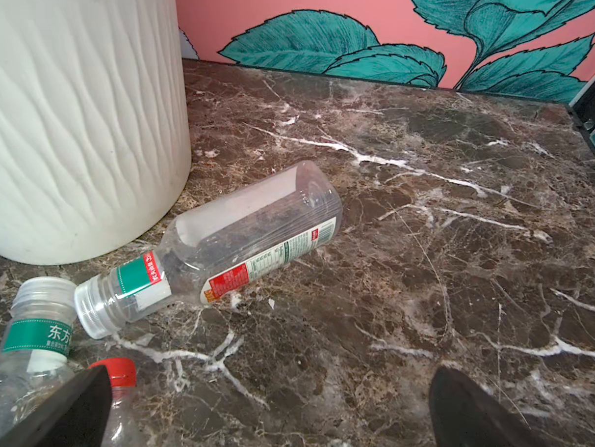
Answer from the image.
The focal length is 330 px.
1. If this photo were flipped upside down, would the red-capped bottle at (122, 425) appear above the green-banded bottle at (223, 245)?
yes
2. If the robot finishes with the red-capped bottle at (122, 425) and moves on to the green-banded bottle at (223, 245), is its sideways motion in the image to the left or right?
right
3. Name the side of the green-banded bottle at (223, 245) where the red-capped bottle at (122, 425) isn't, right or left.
right
